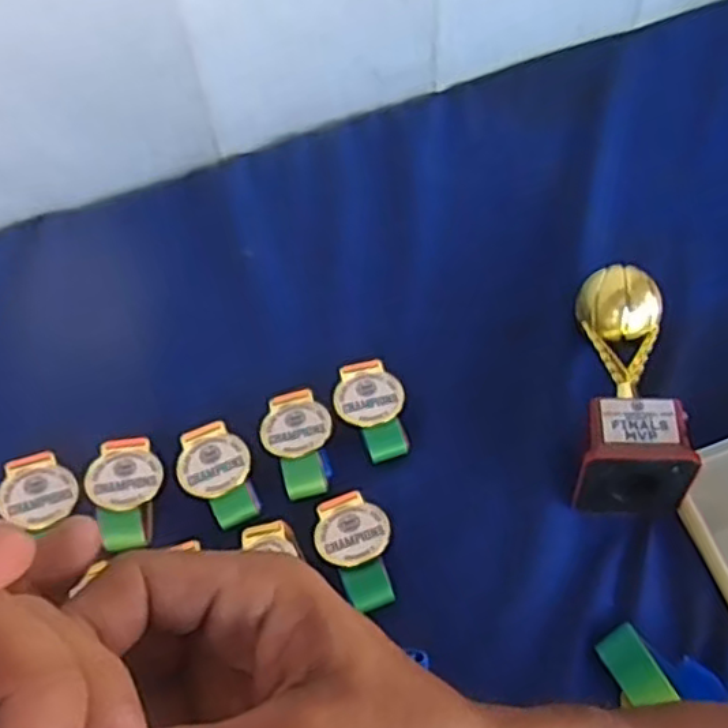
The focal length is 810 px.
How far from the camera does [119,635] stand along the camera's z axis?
21.0cm

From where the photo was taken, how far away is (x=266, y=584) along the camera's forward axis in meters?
0.218

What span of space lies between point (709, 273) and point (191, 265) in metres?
0.407

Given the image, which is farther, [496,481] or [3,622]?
[496,481]

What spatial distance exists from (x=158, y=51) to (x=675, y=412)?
44.7 centimetres

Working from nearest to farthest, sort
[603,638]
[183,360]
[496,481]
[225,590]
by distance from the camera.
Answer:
[225,590] < [603,638] < [496,481] < [183,360]

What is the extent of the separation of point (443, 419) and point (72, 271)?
0.313 metres

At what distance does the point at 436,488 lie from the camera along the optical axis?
549mm

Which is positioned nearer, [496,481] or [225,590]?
[225,590]

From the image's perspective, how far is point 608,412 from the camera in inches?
19.84

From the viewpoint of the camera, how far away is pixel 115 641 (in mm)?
209

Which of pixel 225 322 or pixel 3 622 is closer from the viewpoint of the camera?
pixel 3 622

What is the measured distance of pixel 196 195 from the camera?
0.717m

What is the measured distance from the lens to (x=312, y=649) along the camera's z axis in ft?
0.686

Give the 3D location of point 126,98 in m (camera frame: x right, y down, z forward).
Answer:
(-0.172, -0.191, 0.667)

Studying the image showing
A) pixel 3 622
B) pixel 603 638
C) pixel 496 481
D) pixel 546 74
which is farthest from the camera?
pixel 546 74

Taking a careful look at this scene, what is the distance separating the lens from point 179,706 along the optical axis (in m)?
0.231

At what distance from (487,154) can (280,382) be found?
283 mm

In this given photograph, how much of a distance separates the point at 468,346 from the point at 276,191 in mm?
222

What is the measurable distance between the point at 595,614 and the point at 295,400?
0.253m

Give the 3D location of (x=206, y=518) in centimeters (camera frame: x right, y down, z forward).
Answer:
(-10.3, 10.4, 54.3)

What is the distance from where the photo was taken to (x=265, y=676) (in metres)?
0.211

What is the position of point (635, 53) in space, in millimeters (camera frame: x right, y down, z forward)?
(251, -280, 770)
